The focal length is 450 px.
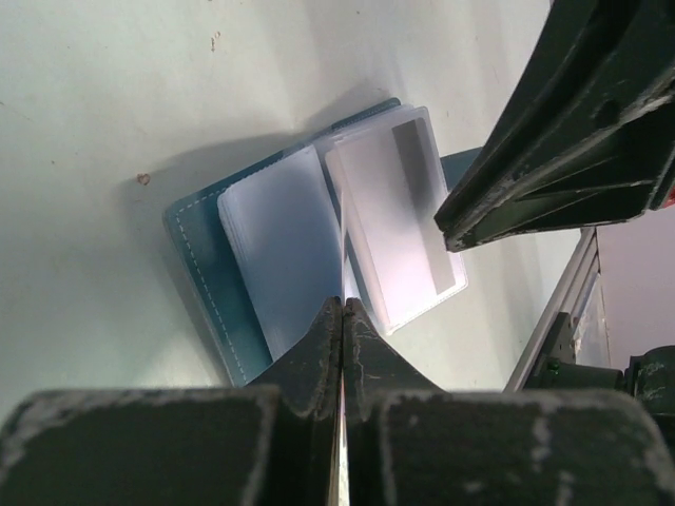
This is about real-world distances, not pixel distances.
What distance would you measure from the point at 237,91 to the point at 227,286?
2.89 inches

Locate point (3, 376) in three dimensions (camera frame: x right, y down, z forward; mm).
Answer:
(-82, 30, 112)

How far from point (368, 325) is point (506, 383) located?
0.300 meters

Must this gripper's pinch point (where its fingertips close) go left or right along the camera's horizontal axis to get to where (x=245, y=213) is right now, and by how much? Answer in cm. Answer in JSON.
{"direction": "left", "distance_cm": 3.1}

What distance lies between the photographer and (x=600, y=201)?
0.184 m

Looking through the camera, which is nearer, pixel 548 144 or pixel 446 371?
pixel 548 144

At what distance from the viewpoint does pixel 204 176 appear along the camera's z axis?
6.15 inches

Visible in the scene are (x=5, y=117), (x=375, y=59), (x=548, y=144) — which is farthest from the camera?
(x=375, y=59)

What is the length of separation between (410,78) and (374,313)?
5.58 inches

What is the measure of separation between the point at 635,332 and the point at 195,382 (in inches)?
28.45

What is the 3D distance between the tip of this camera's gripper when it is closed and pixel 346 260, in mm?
43

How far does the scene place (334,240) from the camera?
173 mm

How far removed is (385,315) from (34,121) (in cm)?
15.1

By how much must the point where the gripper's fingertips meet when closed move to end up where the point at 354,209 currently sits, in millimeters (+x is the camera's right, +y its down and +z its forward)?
(5, -37, 45)

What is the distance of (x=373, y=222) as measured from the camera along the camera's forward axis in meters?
0.200

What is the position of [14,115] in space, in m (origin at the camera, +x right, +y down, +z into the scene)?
(-0.081, -0.035, 0.115)

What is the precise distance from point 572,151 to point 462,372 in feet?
0.632

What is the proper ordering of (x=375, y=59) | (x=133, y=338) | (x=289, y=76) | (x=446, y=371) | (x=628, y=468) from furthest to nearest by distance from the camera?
(x=446, y=371), (x=375, y=59), (x=289, y=76), (x=133, y=338), (x=628, y=468)

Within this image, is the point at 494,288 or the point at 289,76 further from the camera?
the point at 494,288

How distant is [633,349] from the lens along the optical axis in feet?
2.243

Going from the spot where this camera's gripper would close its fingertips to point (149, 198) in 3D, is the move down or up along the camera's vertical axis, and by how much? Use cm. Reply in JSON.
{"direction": "up", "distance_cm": 3.5}

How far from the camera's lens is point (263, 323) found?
5.88 inches

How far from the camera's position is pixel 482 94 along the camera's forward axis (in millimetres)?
342

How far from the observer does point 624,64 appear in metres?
0.133

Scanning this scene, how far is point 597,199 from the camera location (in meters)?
0.185

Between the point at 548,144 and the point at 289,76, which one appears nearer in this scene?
the point at 548,144

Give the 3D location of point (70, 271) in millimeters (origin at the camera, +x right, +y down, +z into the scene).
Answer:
(-72, 5, 124)
